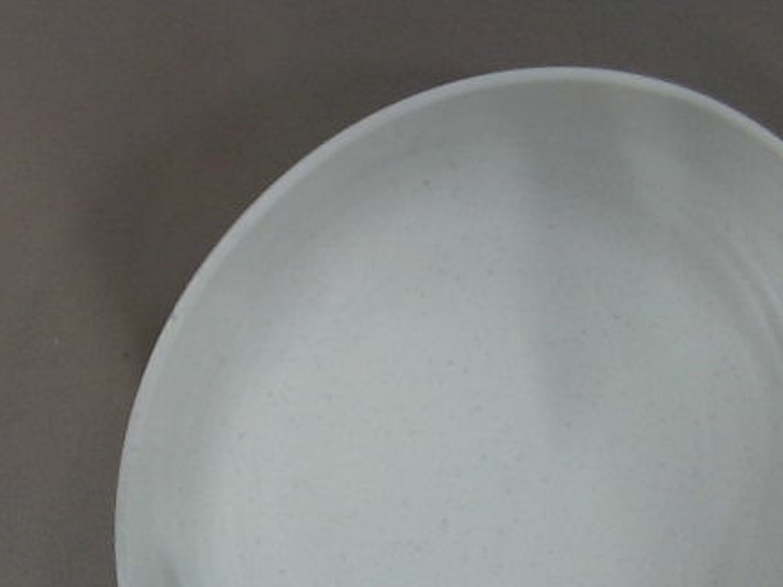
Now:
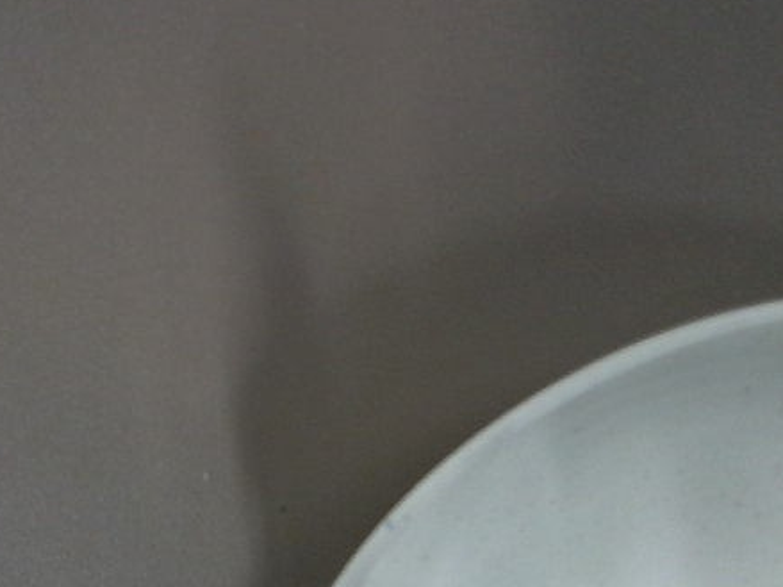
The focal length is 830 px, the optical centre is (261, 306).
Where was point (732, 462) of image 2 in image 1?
[427, 234]
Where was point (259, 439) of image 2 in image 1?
[78, 302]
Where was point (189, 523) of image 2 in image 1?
[37, 383]
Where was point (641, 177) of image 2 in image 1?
[320, 41]
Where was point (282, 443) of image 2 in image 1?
[98, 301]
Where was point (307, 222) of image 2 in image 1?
[77, 120]
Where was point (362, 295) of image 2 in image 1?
[134, 170]
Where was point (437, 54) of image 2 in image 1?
out of view
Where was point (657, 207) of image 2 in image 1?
[337, 62]
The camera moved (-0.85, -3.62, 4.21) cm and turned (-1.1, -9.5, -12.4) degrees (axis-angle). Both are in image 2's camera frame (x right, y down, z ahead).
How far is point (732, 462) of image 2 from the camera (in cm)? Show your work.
Match in image 1: (427, 234)
Lens distortion: small
With the camera's turn undone = (427, 234) rotated by (1.1, 9.5, 12.4) degrees = (590, 269)
Disparity in y = 269 - 462 = -193 px
Pixels from centre = 269 - 306 = -37 px
Depth = (focal length * move down - pixels from centre * move ahead) / disparity = (830 * (-3.62) - (-37) * 4.21) / (-193) = (-3004.6 - (-155.77)) / (-193) = -2848.83 / (-193) = 14.8 cm
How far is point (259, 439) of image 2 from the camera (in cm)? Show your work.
Match in image 1: (78, 302)
Lens distortion: small
With the camera's turn undone = (78, 302) rotated by (1.1, 9.5, 12.4) degrees = (224, 263)
Disparity in y = 263 - 439 = -176 px
Pixels from centre = 263 - 306 = -43 px
Depth = (focal length * move down - pixels from centre * move ahead) / disparity = (830 * (-3.62) - (-43) * 4.21) / (-176) = (-3004.6 - (-181.03)) / (-176) = -2823.57 / (-176) = 16.0 cm
